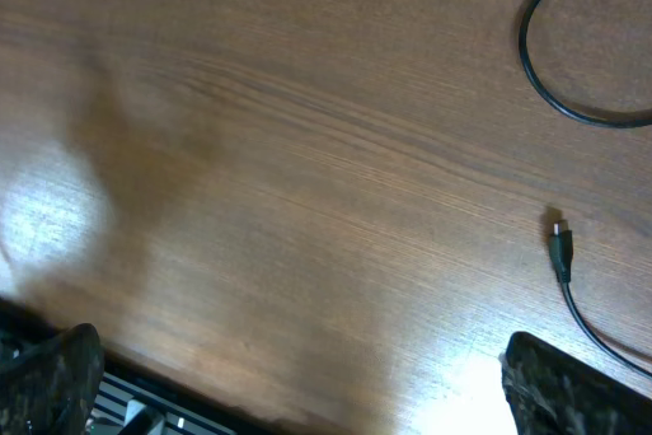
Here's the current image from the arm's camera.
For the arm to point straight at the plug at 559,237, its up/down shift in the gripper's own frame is 0.094 metres down.
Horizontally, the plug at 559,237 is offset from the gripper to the right.
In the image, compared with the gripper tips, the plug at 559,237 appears higher.
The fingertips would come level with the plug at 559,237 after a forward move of 0.226 metres.
